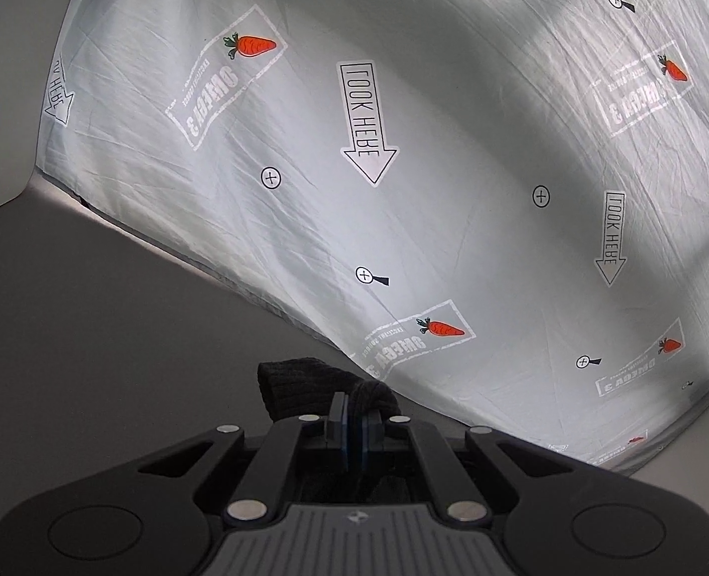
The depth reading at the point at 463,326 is 556 mm.
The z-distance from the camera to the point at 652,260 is 485 mm.
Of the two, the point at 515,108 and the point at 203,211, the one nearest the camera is the point at 515,108.
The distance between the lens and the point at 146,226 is 500 mm.
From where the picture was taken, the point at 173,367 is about 389 mm away.
